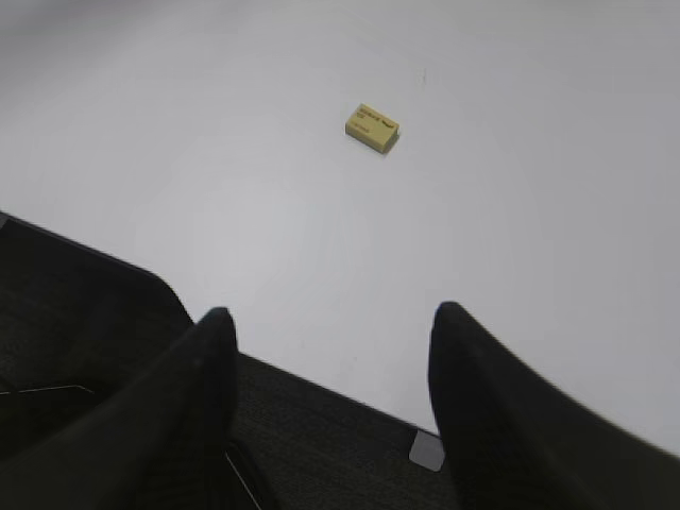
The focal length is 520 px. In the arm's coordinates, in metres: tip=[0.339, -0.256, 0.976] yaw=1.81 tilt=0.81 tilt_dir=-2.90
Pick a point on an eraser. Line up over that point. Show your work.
Eraser: at (373, 125)
Where the gripper would land: (331, 435)
Gap right in the picture ≈ 0.029 m
Gap up in the picture ≈ 0.183 m
Picture right, in the arm's axes = (cos(yaw), sin(yaw)) = (cos(1.81), sin(1.81)) = (-0.237, 0.972)
Picture up, in the arm's axes = (-sin(yaw), cos(yaw)) = (-0.972, -0.237)
Move = gap right * picture right + gap up * picture up = 0.029 * (-0.237, 0.972) + 0.183 * (-0.972, -0.237) = (-0.185, -0.015) m
Target = tip + move = (0.339, -0.256) + (-0.185, -0.015) = (0.154, -0.271) m
Length of the move = sqrt((-0.185)^2 + (-0.015)^2) = 0.186 m
Lined up before moving (within 0.02 m)? 0.186 >= 0.02, so no
